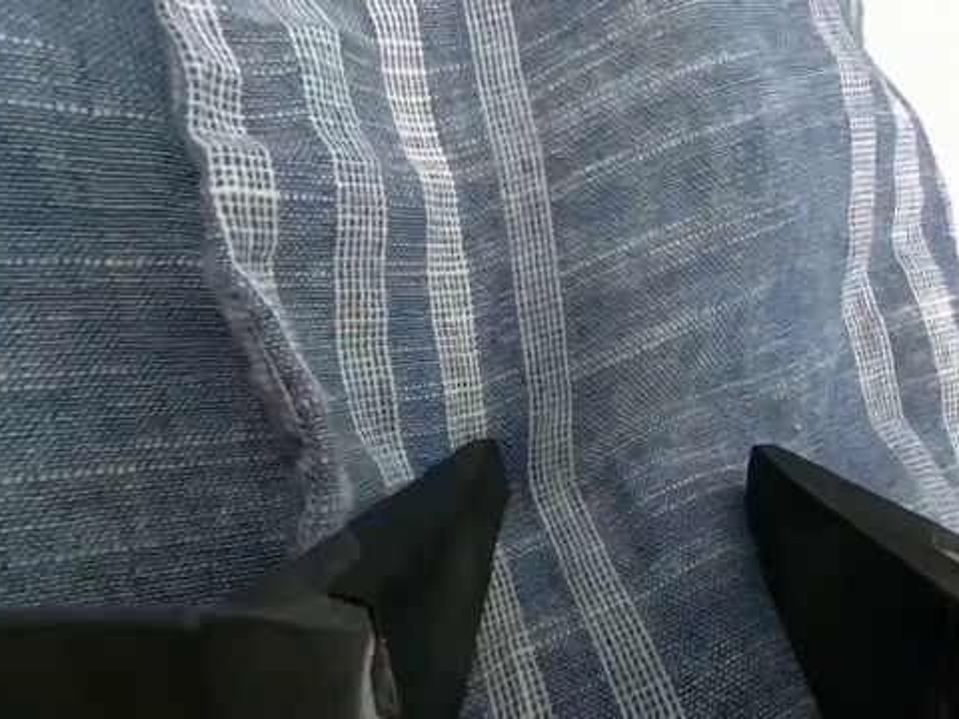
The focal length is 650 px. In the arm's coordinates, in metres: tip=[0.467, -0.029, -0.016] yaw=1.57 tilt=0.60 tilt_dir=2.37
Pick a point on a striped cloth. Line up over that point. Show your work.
Striped cloth: at (558, 222)
Going straight down, the gripper lands at: (616, 478)
Error right in the image: about -0.010 m
Error up in the image: about 0.043 m
Image right, in the arm's axes = (cos(yaw), sin(yaw)) = (cos(1.57), sin(1.57)) = (0.001, 1.000)
Image up, in the arm's axes = (-sin(yaw), cos(yaw)) = (-1.000, 0.001)
Move = error right * image right + error up * image up = -0.010 * (0.001, 1.000) + 0.043 * (-1.000, 0.001) = (-0.043, -0.010) m
Target = tip + move = (0.467, -0.029) + (-0.043, -0.010) = (0.424, -0.039) m
Length of the move = sqrt((-0.043)^2 + (-0.010)^2) = 0.044 m
Already lined up (within 0.02 m)? 0.044 >= 0.02, so no
